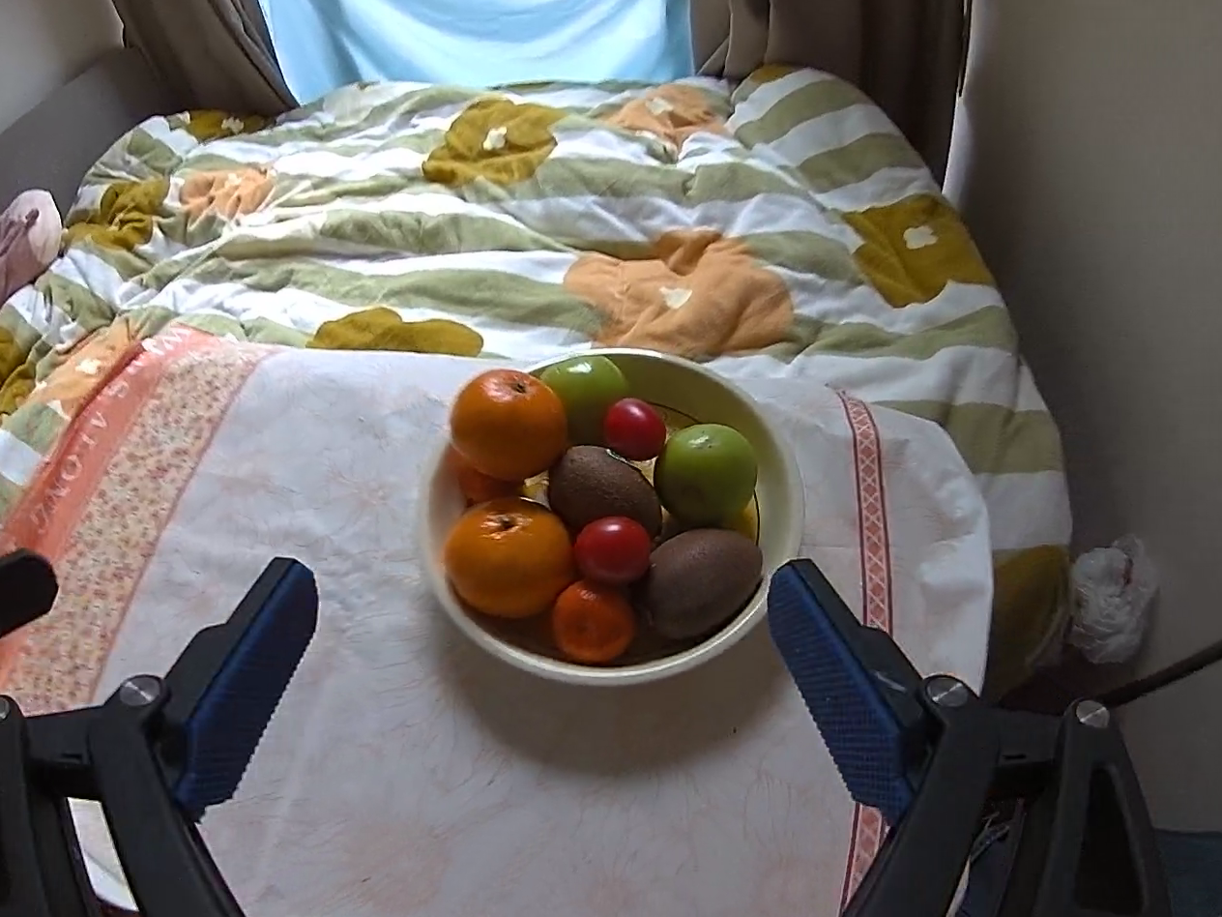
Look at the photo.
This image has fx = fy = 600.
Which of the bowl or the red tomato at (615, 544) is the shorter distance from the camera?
The red tomato, by the look of it.
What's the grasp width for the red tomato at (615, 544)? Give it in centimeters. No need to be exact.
About 3 centimeters across.
